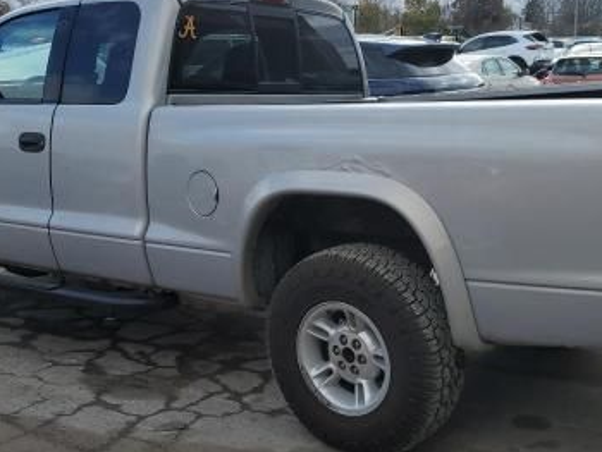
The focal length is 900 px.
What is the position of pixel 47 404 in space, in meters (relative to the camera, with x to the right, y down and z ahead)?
(-1.22, 0.86, 4.42)

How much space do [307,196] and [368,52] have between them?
6.27 m

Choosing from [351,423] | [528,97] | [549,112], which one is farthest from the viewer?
[528,97]

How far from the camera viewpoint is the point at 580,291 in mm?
3022

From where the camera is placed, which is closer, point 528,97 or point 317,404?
point 317,404

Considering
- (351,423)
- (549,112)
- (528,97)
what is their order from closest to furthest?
1. (549,112)
2. (351,423)
3. (528,97)

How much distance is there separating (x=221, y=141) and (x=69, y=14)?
1354 millimetres

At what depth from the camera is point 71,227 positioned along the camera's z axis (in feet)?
14.7

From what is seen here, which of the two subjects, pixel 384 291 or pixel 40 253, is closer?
pixel 384 291

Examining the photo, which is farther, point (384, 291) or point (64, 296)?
point (64, 296)

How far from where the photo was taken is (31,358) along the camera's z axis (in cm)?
508

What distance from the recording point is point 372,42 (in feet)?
32.0

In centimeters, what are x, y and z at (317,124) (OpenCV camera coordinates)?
(7, -40, 355)

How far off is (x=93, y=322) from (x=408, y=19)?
61.1 metres

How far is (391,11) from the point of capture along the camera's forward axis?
2795 inches

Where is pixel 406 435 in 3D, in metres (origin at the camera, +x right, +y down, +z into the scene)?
(0.41, 0.81, 3.49)

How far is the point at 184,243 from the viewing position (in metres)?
4.06

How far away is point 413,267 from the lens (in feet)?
11.4

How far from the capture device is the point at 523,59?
3086 centimetres

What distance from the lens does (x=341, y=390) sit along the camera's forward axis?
3753mm

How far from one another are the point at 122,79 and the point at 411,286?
1794 mm

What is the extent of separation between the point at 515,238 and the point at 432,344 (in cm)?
53

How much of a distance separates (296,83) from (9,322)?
2450mm
